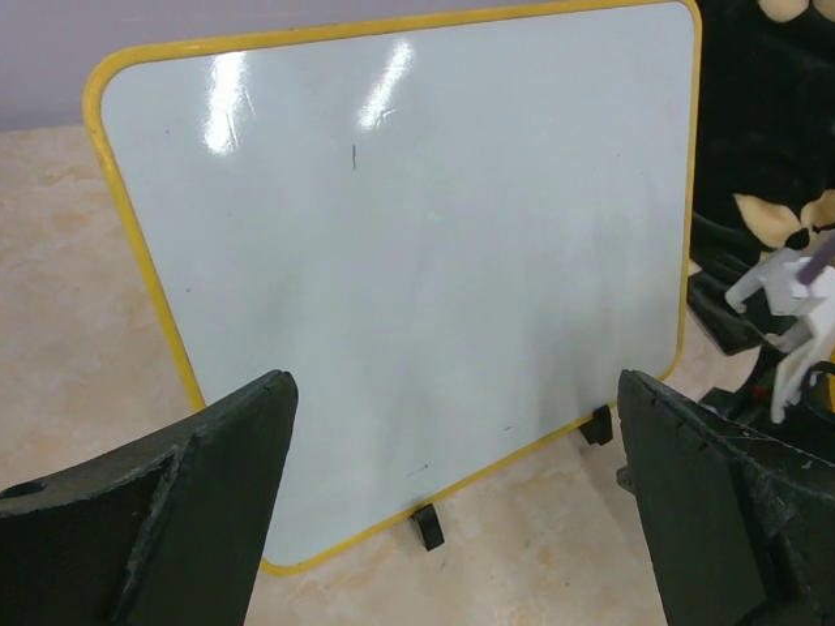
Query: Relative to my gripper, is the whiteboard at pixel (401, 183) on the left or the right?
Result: left
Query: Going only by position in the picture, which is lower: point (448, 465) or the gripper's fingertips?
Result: point (448, 465)
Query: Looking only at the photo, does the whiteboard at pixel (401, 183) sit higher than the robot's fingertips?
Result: yes
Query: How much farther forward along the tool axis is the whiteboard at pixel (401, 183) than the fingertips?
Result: roughly 153 millimeters
